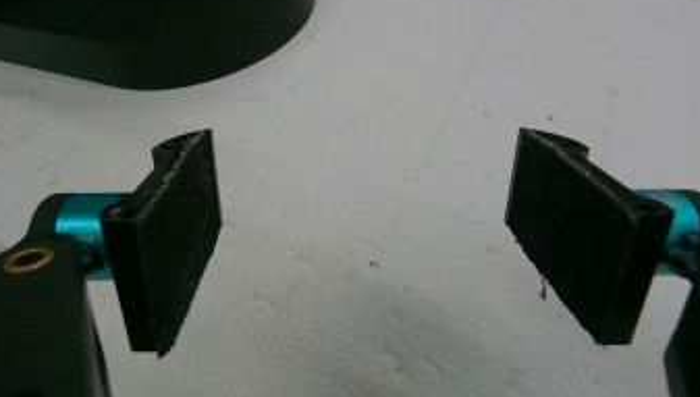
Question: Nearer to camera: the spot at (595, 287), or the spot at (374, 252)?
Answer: the spot at (595, 287)

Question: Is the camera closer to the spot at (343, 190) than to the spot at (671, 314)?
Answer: no

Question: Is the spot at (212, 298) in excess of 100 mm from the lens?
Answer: yes

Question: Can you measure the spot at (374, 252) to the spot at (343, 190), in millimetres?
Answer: 31 mm

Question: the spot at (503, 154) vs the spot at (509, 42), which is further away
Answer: the spot at (509, 42)

